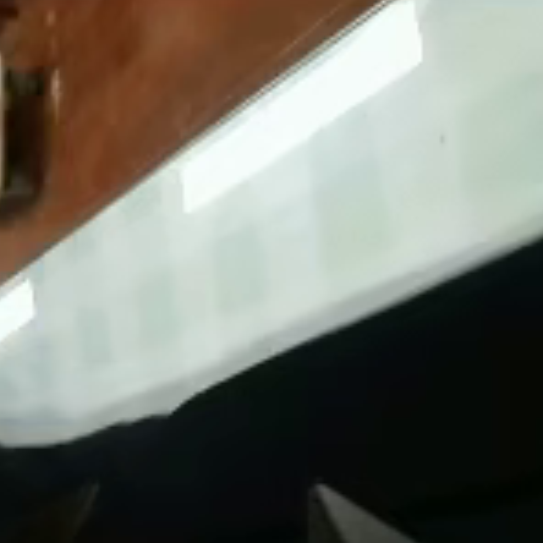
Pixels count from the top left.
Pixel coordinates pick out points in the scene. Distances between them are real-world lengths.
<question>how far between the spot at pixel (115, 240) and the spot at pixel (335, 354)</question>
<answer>8.3 in</answer>
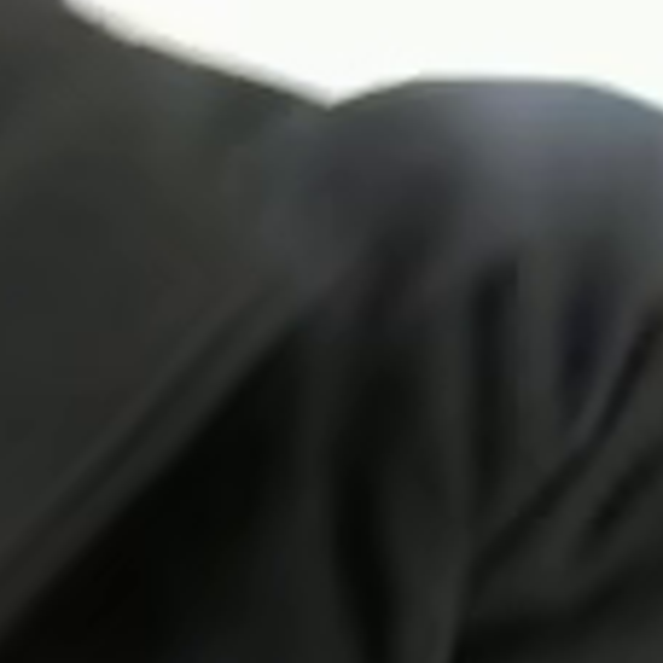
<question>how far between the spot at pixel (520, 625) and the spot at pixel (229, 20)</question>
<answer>6.6 in</answer>
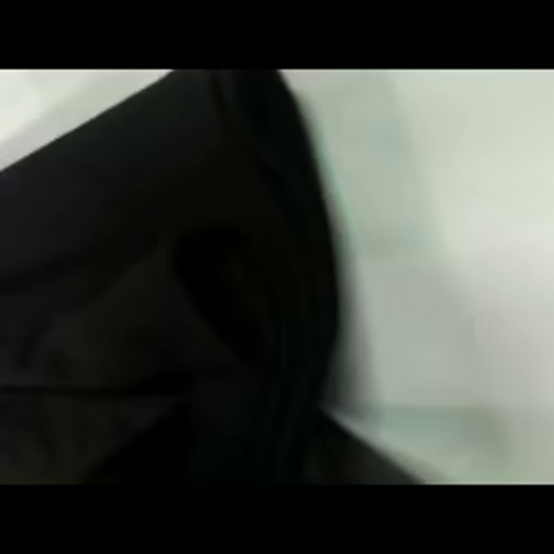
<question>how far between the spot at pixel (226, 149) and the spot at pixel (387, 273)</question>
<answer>2.1 in</answer>
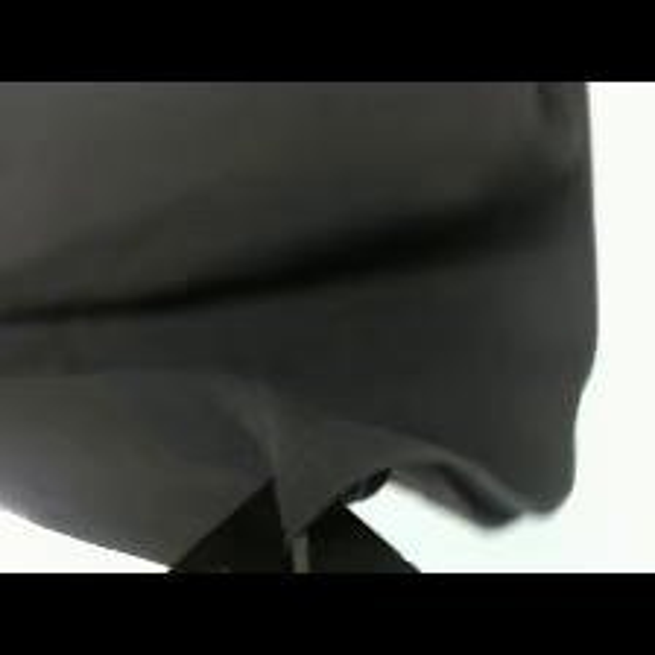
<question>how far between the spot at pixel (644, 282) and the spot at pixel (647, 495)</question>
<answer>2.7 in</answer>
